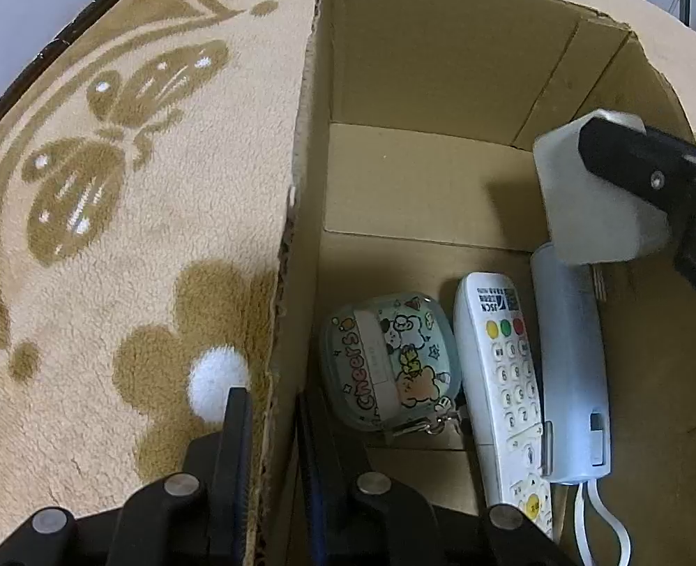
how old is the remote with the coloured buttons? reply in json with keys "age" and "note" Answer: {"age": null, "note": "can't tell the remote's age from a photo"}
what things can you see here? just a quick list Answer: cardboard box, white remote, pale blue object with a strap, cartoon-print case, patterned fabric, black gripper parts
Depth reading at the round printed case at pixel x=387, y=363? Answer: I'd say 16.2 cm.
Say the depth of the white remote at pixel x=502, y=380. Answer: That's 16.1 cm.
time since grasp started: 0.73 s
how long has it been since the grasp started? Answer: 0.73 s
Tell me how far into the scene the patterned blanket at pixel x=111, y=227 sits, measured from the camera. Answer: The camera is 21.7 cm from the patterned blanket at pixel x=111, y=227.
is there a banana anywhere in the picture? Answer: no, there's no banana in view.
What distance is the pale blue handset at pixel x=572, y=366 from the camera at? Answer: 16.3 cm.
